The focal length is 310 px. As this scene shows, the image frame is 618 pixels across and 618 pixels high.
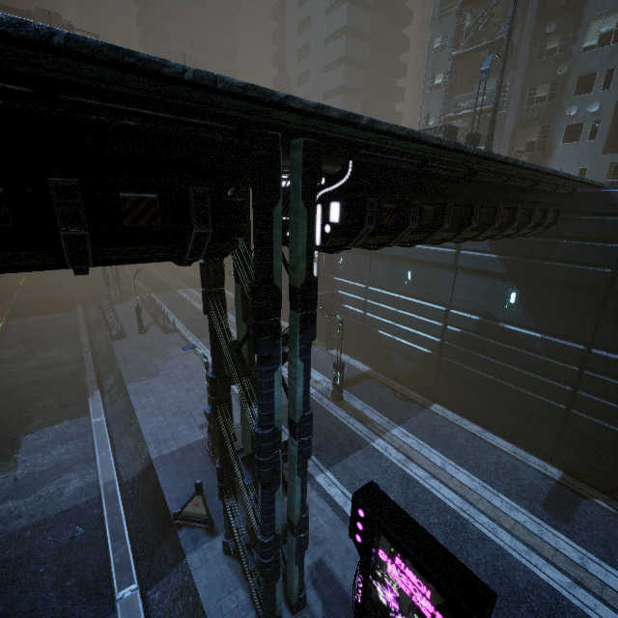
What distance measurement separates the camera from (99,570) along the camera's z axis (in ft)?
35.0

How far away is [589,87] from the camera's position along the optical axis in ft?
69.9

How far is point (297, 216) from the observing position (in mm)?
5398

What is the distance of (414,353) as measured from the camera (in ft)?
62.9

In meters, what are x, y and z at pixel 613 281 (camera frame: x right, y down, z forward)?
(11.38, -1.03, 11.55)

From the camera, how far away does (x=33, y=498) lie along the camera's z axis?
13.2 m

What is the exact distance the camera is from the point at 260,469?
21.2ft

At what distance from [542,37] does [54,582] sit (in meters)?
40.7

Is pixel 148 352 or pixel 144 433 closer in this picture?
pixel 144 433

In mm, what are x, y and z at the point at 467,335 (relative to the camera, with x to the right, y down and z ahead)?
(8370, 1399, 16281)

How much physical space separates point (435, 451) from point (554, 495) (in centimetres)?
463

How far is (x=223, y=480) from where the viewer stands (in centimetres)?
918

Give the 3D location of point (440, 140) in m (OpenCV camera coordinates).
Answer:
(2.14, -2.73, 5.01)

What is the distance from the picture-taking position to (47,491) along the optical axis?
13484 millimetres

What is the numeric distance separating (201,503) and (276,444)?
7263mm

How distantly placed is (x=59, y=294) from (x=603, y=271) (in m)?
54.6

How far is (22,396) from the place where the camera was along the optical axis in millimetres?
20000

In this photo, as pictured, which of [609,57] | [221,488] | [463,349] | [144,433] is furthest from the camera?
[609,57]

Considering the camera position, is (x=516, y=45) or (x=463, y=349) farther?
(x=516, y=45)

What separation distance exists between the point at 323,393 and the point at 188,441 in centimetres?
806

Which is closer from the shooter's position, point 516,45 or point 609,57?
point 609,57

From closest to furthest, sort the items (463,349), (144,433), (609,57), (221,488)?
(221,488)
(144,433)
(463,349)
(609,57)

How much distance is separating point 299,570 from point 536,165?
11.9 m
